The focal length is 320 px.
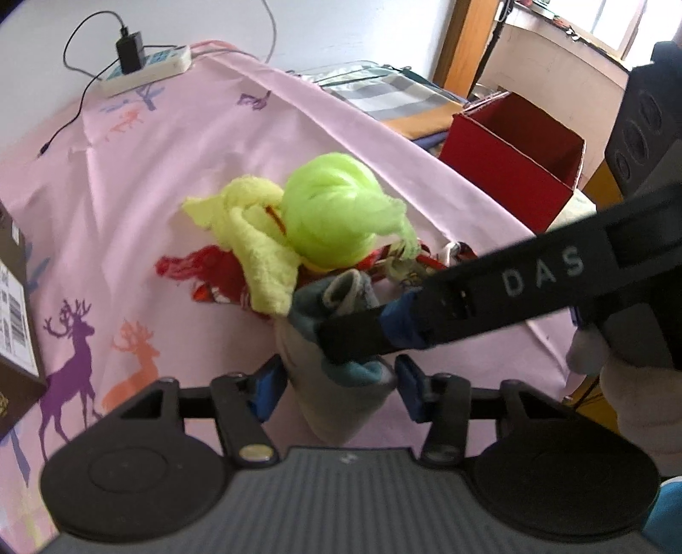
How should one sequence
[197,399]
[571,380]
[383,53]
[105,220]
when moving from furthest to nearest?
[383,53] → [105,220] → [571,380] → [197,399]

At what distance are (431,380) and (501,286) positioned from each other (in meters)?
0.050

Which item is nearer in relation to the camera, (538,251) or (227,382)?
(538,251)

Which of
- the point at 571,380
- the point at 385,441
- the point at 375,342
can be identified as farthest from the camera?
the point at 571,380

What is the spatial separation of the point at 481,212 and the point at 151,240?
27.8 centimetres

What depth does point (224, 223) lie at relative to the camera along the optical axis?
0.182 metres

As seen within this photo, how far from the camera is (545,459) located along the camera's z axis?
51 mm

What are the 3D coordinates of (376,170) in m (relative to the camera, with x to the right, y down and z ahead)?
(0.023, -0.100, 0.270)

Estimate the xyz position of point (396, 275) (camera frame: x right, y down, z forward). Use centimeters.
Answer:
(2.8, -0.4, 19.1)

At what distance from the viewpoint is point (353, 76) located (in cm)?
64.0

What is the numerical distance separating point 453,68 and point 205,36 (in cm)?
102.5

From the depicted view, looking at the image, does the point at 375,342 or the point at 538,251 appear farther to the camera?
the point at 375,342

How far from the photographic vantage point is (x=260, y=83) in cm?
35.0

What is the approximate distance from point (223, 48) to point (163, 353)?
0.578m

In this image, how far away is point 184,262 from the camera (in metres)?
0.197

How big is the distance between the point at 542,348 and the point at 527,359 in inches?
0.73

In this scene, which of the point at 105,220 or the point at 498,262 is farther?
the point at 105,220

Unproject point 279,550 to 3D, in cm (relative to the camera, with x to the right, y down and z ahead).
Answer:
(-1.1, 4.0, 3.4)

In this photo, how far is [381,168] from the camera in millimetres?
279

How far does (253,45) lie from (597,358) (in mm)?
794

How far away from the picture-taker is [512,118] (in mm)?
508

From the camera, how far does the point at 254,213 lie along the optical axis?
6.98 inches

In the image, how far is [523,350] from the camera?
0.647 ft
